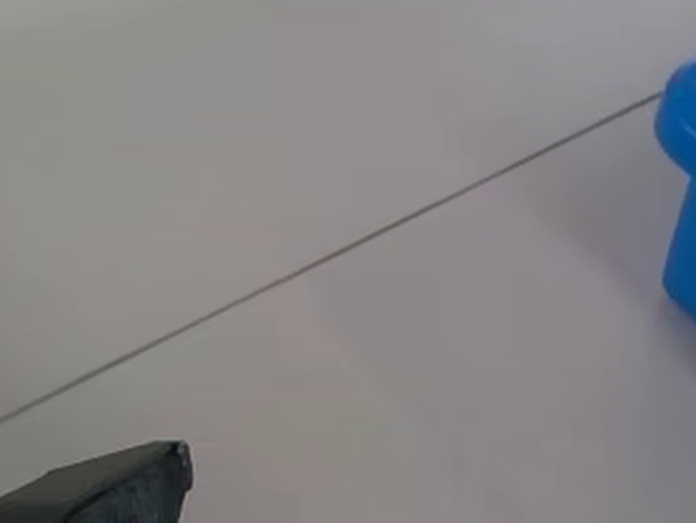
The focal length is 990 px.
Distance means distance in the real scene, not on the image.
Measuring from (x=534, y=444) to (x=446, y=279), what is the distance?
0.054 metres

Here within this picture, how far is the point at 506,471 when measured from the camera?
212 mm

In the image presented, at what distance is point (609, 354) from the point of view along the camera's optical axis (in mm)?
236

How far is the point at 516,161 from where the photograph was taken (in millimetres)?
285

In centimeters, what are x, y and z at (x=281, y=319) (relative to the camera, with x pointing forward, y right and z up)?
(24.3, -1.6, -1.4)

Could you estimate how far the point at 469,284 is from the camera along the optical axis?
0.252 meters

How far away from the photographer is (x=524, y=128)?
0.295 metres

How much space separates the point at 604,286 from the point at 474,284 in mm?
34

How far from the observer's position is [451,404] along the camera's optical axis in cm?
22.6

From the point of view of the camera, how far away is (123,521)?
0.084 meters

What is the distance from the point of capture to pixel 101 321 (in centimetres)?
24.3

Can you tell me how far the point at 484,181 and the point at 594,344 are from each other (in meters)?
0.064

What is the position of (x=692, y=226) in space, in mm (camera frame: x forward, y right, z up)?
(224, 79, 8)

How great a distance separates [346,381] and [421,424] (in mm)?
21

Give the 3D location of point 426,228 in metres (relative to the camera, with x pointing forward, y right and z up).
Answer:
(0.265, 0.021, 0.008)

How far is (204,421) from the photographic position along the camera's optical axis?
222 mm

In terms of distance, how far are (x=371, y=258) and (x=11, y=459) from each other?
0.326 feet
